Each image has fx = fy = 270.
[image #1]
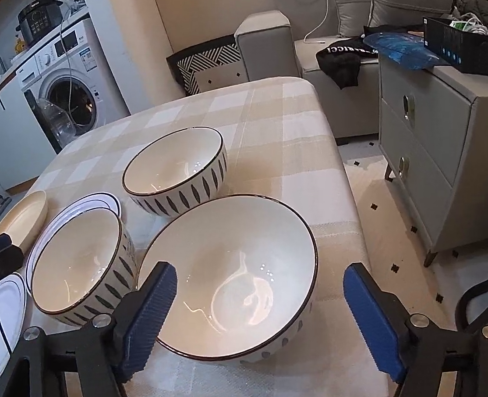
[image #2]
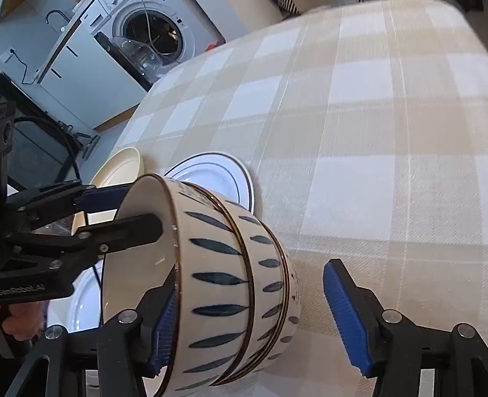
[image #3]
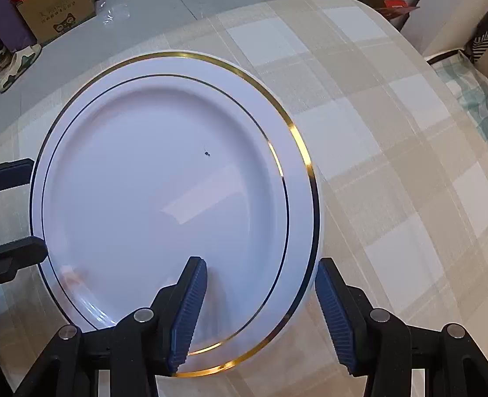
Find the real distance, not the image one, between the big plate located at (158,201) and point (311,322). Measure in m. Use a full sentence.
The distance of the big plate located at (158,201) from point (311,322) is about 0.161 metres.

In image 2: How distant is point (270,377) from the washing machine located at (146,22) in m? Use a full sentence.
From the washing machine located at (146,22) to point (270,377) it is 1.363 metres.

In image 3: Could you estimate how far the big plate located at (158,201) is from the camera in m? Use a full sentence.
Seen from the camera, the big plate located at (158,201) lies at a depth of 0.138 metres.

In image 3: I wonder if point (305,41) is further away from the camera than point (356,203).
yes

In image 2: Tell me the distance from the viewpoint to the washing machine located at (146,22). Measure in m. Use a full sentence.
The distance between the lens and the washing machine located at (146,22) is 1.007 metres.

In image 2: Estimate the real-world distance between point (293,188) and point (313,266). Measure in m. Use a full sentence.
The real-world distance between point (293,188) and point (313,266) is approximately 0.076 metres.

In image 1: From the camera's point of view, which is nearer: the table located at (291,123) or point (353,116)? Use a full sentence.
The nearer to the camera, of the table located at (291,123) and point (353,116), is the table located at (291,123).

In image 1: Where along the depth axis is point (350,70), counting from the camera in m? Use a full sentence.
From where the picture was taken, point (350,70) is about 0.769 metres away.

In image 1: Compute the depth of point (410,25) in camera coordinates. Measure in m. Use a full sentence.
Relative to the camera, point (410,25) sits at a depth of 0.807 metres.

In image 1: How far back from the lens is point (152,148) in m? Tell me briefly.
Point (152,148) is at a depth of 0.308 metres.

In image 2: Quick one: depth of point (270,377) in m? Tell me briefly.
The range from the camera to point (270,377) is 0.166 metres.

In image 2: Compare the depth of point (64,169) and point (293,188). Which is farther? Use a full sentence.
Of point (64,169) and point (293,188), the one with the larger depth is point (64,169).

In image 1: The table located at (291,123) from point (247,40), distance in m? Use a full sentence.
The distance of the table located at (291,123) from point (247,40) is about 0.547 metres.

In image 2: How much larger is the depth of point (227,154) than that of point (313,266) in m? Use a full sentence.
The distance from the camera to point (227,154) exceeds that to point (313,266) by 0.108 metres.

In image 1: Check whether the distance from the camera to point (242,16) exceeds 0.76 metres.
yes

